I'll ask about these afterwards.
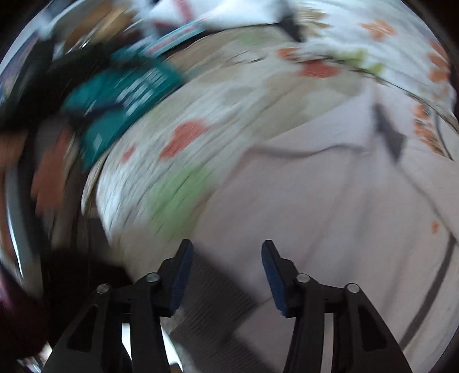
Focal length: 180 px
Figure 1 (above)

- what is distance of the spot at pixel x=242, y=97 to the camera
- Estimated at 12.0in.
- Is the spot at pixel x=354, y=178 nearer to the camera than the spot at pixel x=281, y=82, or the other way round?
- The spot at pixel x=354, y=178, by the look of it.
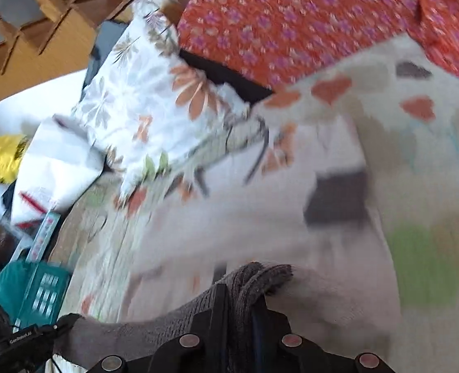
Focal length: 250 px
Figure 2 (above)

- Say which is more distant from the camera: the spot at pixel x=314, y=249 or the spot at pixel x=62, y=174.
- The spot at pixel x=62, y=174 is more distant.
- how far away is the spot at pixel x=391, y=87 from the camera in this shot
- Approximately 13.8in.
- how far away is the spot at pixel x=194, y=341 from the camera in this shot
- Around 2.7in.
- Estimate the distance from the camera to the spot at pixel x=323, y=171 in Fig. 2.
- About 12.4in.
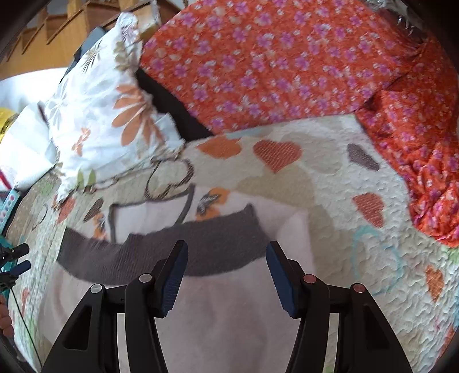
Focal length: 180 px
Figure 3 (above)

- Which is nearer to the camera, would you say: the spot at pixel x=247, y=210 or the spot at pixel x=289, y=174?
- Closer: the spot at pixel x=247, y=210
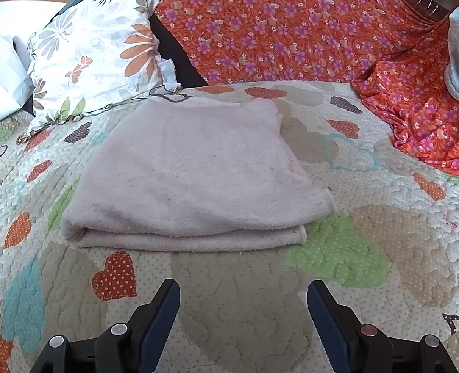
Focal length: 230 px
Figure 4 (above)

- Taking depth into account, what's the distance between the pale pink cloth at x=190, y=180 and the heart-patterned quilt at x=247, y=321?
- Around 4.4in.
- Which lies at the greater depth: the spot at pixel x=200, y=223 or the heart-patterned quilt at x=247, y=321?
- The spot at pixel x=200, y=223 is the farther one.
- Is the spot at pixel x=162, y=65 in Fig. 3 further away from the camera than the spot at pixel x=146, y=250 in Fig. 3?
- Yes.
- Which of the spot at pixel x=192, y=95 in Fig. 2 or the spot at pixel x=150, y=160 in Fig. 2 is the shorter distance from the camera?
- The spot at pixel x=192, y=95 in Fig. 2 sits closer.
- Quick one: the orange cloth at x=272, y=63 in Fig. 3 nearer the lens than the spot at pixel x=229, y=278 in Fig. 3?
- No.
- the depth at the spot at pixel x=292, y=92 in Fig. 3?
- It's 13.1in away.
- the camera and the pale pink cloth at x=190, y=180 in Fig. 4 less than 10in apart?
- Yes.
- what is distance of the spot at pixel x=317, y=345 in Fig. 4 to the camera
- Looks like 4.3in.
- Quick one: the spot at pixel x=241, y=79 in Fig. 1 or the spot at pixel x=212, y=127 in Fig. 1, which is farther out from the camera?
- That's the spot at pixel x=241, y=79 in Fig. 1.
